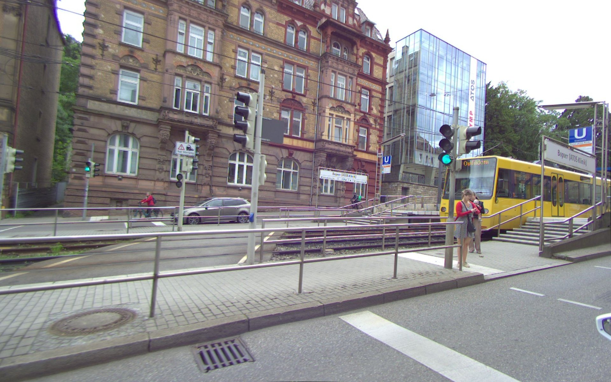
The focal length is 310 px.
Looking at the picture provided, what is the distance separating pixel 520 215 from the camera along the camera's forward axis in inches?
556

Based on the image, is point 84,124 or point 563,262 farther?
point 84,124

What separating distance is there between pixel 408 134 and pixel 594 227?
25694mm

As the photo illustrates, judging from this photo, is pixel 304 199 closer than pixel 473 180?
No

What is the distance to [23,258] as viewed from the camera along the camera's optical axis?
666 cm

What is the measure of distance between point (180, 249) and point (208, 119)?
16.0 m

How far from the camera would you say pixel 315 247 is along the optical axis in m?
8.84

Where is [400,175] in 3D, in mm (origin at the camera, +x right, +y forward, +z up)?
(11317, 38271, 2055)

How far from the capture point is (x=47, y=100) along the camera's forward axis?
2649cm

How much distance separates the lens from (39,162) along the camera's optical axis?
83.3 ft

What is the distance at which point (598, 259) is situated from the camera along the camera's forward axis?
831 centimetres

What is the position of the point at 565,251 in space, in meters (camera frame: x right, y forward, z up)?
(6.91, 8.39, -1.51)

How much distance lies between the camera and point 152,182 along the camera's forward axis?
829 inches

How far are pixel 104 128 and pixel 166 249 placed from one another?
52.3 ft

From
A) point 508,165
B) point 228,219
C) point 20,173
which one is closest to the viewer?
point 508,165

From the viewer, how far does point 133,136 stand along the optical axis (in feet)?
68.0

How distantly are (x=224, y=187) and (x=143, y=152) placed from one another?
589 centimetres

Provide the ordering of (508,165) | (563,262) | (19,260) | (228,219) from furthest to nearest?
1. (228,219)
2. (508,165)
3. (563,262)
4. (19,260)

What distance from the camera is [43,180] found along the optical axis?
27307 millimetres

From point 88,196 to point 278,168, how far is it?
15.6m

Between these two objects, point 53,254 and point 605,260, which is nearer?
point 53,254

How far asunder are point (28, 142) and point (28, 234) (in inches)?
626

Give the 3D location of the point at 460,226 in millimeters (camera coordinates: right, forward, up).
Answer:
(3361, 6884, -693)
